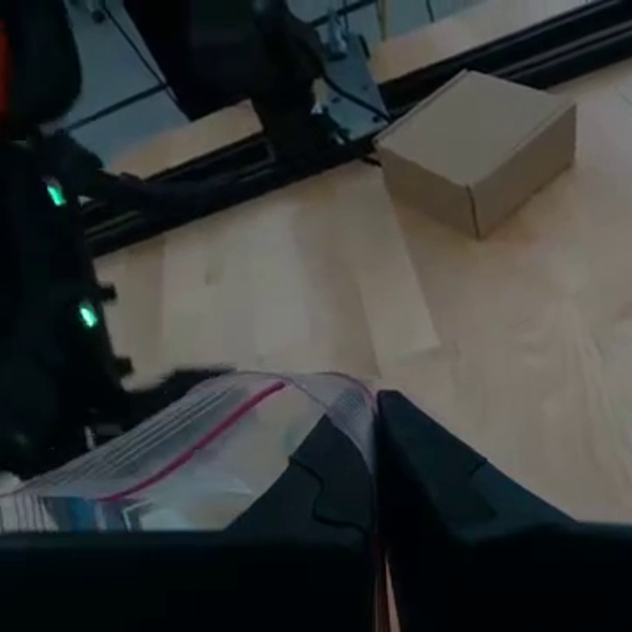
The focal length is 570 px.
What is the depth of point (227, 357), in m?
0.437
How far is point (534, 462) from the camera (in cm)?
31.2
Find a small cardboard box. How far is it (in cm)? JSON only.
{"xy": [480, 146], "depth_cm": 40.4}
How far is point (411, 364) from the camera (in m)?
0.378
